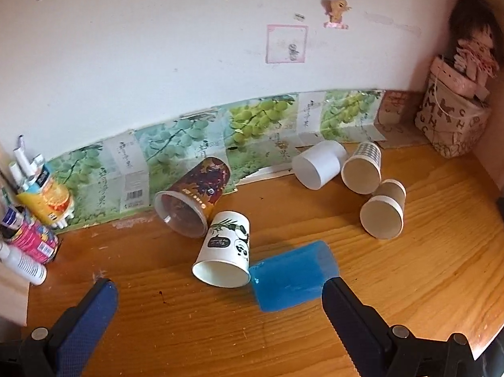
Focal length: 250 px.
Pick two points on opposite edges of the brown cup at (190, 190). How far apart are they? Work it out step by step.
Physical size ≈ 12.1 cm
Opposite edges: (174, 230), (203, 159)
Size in pixels = sqrt((203 - 174)^2 + (230 - 159)^2) = 77 px
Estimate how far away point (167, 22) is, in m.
0.271
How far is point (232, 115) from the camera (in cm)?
42.6
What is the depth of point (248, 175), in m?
0.436
